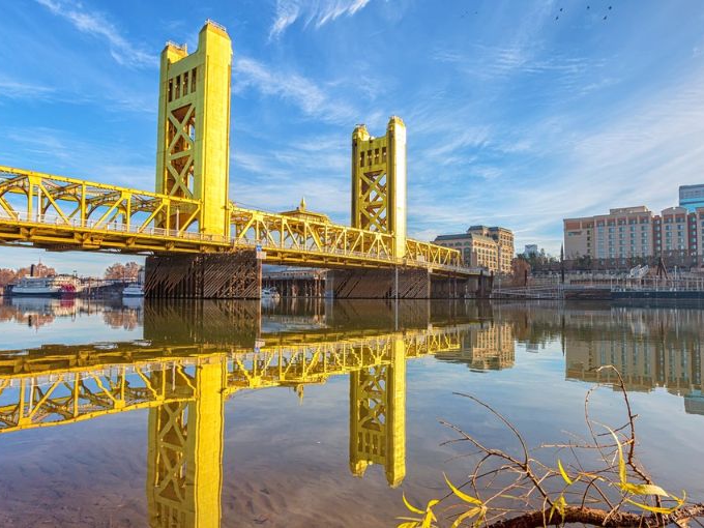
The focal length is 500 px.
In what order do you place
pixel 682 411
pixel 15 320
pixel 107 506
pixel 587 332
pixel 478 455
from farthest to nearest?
pixel 15 320 → pixel 587 332 → pixel 682 411 → pixel 478 455 → pixel 107 506

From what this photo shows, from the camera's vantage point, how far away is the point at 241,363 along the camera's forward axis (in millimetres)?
9030

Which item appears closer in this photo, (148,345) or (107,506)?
(107,506)

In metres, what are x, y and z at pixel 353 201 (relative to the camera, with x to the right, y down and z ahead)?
(0.24, -7.89, 62.94)

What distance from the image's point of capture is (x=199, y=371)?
8.03 metres

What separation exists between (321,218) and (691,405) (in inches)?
2465

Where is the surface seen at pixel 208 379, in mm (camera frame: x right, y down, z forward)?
(-2093, 1690, 7397)

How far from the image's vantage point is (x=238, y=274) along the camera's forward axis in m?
39.3

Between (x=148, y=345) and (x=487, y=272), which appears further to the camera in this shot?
(x=487, y=272)

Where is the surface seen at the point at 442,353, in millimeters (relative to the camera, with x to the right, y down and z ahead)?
(2059, 2028, 11254)

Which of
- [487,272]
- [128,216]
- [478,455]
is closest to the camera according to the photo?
[478,455]

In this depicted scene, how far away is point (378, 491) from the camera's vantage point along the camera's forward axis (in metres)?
3.44

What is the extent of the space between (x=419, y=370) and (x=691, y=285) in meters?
78.8

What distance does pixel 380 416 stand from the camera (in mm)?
5539

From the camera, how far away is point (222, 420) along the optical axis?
5.29 metres

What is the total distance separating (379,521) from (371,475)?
672 millimetres

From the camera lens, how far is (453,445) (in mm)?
4551

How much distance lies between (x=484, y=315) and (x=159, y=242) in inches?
855

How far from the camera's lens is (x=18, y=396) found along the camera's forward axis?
6.43m

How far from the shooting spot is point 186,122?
41.2 meters

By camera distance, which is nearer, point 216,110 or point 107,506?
point 107,506

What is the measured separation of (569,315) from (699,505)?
31.1 metres

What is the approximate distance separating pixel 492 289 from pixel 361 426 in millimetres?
76704
